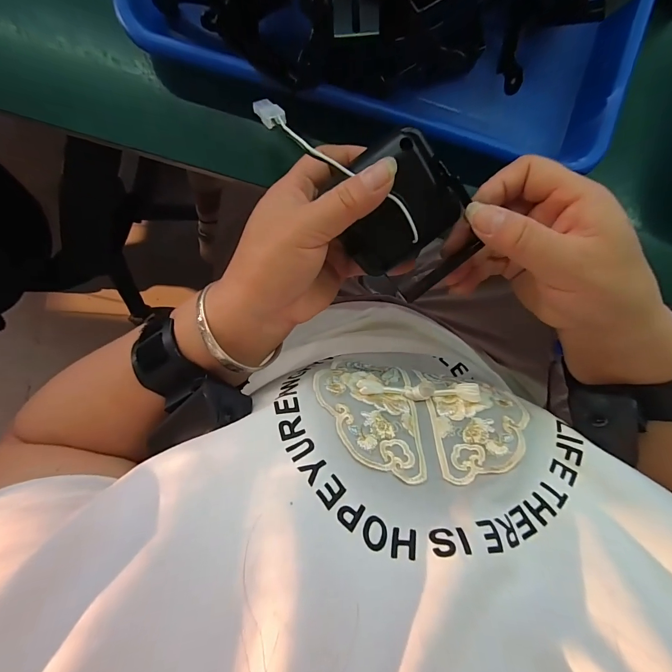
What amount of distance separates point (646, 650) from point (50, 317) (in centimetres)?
133.9

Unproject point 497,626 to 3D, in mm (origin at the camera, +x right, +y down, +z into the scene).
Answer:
(62, 111, 136)

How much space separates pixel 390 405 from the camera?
209 millimetres

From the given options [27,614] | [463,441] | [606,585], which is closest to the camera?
[27,614]

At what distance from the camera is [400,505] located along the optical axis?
0.17m

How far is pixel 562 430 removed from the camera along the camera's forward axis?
208mm

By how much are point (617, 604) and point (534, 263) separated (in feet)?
0.50

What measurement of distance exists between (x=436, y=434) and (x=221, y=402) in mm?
124

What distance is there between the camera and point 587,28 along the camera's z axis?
0.806 feet

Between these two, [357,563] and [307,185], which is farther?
[307,185]

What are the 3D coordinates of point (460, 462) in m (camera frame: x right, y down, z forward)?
(0.068, 0.069, 0.191)

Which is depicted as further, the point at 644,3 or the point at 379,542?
the point at 644,3

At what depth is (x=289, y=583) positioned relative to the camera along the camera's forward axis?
132 millimetres

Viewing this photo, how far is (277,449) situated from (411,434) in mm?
76

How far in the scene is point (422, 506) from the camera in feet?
0.57

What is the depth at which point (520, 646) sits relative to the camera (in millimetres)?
134

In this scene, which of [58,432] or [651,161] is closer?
[58,432]

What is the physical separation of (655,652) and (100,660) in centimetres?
19.4

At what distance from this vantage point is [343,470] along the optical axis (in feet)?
0.57

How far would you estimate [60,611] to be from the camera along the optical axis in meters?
0.12

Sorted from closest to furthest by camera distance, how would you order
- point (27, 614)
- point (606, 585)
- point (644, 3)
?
point (27, 614) → point (606, 585) → point (644, 3)

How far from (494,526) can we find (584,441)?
84 mm

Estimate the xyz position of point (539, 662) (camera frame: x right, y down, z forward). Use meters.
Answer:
(0.075, 0.120, 0.131)
